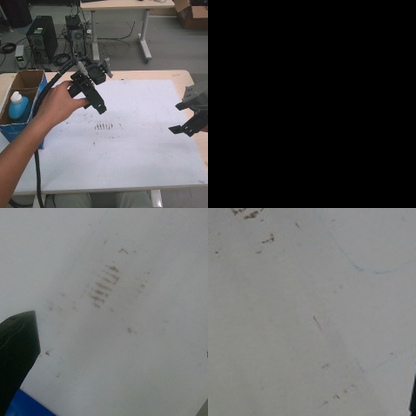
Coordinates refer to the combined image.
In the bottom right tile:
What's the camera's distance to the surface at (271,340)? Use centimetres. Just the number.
28.2
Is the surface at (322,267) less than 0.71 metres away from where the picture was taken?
Yes
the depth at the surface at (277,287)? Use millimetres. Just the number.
303
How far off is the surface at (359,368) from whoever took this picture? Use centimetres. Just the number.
29.2
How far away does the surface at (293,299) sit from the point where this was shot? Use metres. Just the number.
0.303
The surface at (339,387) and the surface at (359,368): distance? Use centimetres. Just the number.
2.6
